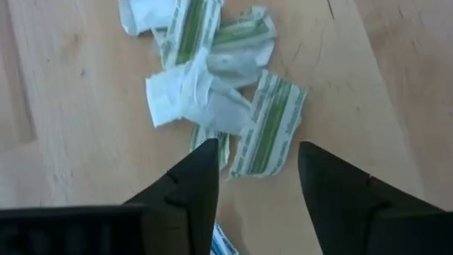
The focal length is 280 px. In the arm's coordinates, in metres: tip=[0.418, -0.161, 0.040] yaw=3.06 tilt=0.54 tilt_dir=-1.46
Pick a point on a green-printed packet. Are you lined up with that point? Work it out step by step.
Green-printed packet: pixel (278, 100)
Where the gripper would land: (263, 152)
Error right in the image ≈ 0.008 m
Error up in the image ≈ 0.023 m
Image right, in the arm's axes = (cos(yaw), sin(yaw)) = (cos(3.06), sin(3.06)) = (-0.997, 0.082)
Image up, in the arm's axes = (-sin(yaw), cos(yaw)) = (-0.082, -0.997)
Move = error right × image right + error up × image up = 0.008 × (-0.997, 0.082) + 0.023 × (-0.082, -0.997) = (-0.010, -0.022) m
Goal = tip + move = (0.418, -0.161) + (-0.010, -0.022) = (0.408, -0.183) m
Length of the move = √((-0.010)² + (-0.022)²) = 0.024 m
Lined up (within 0.02 m)? 0.024 ≥ 0.02, so no
